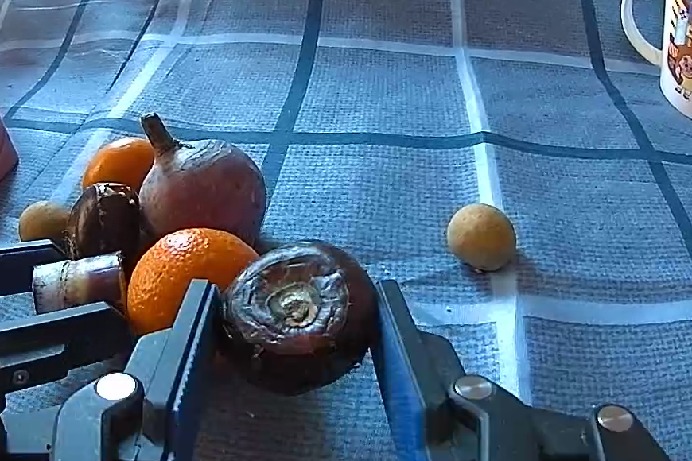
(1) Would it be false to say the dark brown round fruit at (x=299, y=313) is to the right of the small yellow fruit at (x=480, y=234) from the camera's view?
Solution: Yes
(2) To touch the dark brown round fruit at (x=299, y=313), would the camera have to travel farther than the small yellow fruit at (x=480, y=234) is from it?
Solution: No
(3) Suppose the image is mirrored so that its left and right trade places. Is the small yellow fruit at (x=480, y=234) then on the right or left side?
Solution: Left
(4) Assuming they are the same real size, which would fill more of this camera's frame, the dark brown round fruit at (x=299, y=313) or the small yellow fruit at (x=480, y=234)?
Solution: The dark brown round fruit
